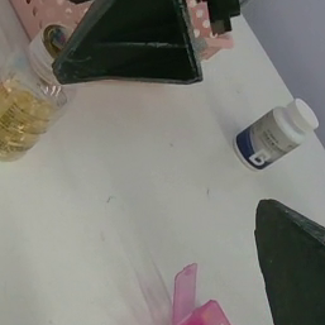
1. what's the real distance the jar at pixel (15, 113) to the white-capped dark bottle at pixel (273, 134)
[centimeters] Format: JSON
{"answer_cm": 32.8}
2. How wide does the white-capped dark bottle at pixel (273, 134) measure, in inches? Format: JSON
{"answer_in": 1.9}
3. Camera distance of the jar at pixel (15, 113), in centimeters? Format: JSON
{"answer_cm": 31.1}
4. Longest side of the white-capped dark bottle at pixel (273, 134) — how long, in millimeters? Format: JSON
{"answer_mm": 95}
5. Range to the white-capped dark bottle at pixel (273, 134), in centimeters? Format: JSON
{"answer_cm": 54.1}
